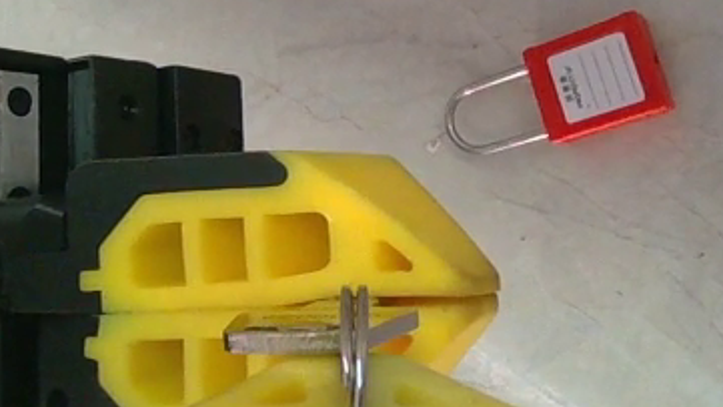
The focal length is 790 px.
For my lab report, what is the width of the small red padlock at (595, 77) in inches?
1.5 in.
